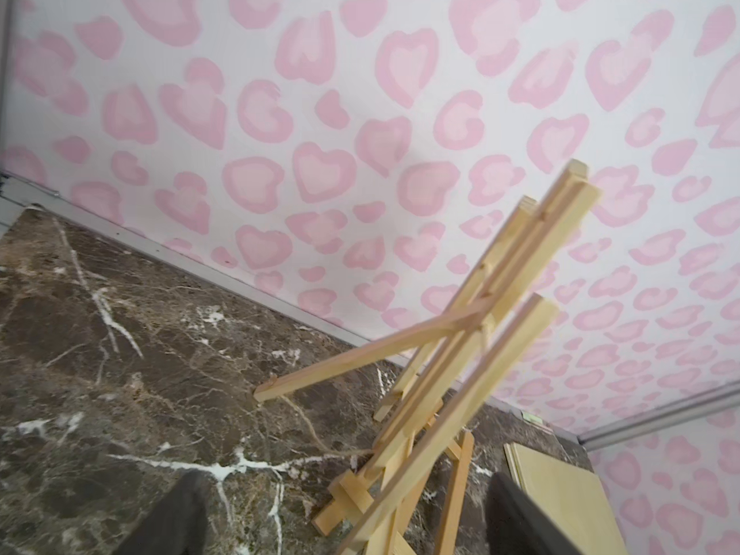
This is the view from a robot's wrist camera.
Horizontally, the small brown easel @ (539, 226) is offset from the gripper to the right.
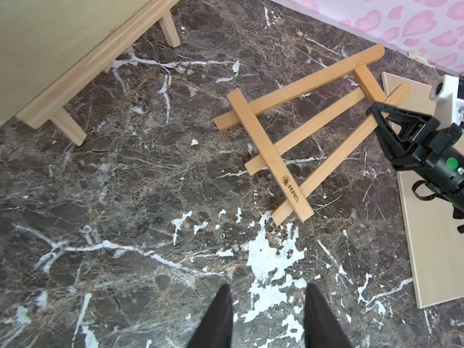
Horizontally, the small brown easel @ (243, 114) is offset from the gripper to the left.
